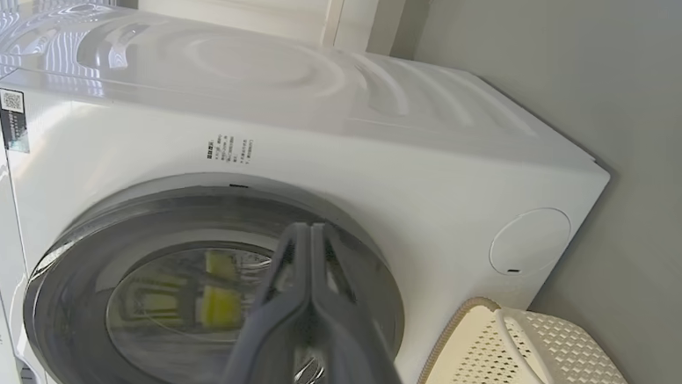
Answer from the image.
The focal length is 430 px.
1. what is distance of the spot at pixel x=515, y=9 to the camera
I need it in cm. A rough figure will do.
75 cm
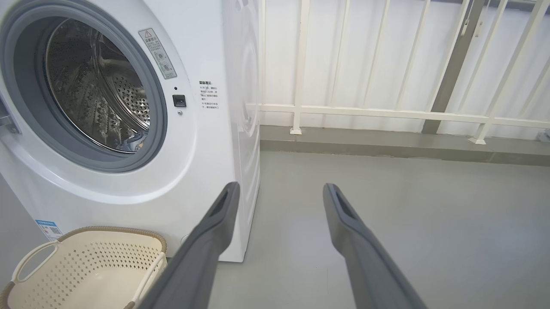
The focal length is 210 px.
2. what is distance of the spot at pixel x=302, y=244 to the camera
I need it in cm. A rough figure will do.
62 cm
